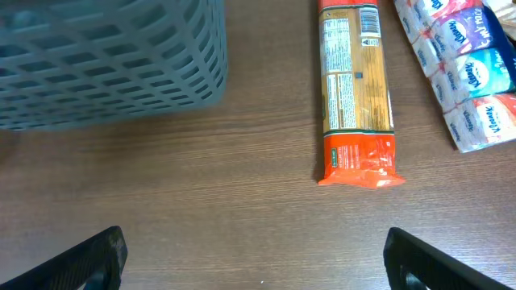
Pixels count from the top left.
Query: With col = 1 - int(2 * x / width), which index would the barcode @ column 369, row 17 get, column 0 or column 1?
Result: column 0
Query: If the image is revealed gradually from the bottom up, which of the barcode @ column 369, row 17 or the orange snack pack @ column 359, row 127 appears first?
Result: the orange snack pack
